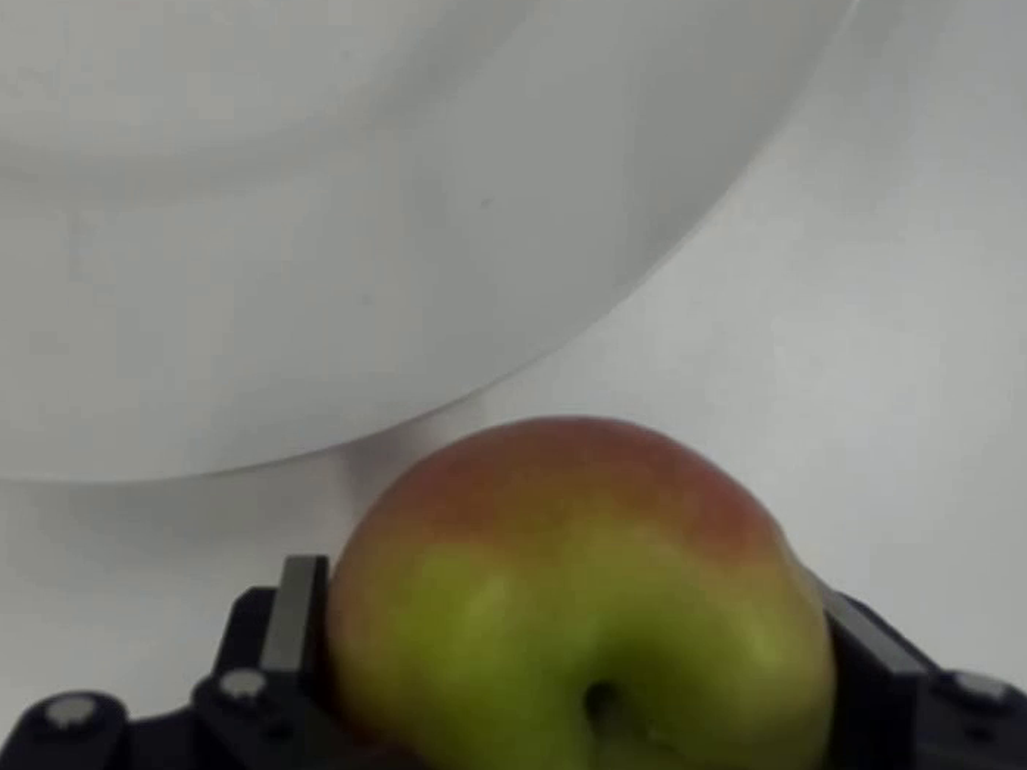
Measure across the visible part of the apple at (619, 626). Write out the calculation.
Actual size ≈ 6.0 cm
Opposite edges: (329, 607), (828, 641)
Size in pixels = √((828 - 329)² + (641 - 607)²) = 500 px
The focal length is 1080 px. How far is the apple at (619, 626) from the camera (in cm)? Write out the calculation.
Distance = focal length × actual size / size in pixels = 1080 × 6.0 / 500 = 13.0 cm
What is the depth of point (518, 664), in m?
0.122
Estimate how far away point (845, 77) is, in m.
0.202
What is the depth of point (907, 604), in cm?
23.1
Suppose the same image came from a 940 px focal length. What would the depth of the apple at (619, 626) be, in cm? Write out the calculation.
Distance = focal length × actual size / size in pixels = 940 × 6.0 / 500 = 11.3 cm
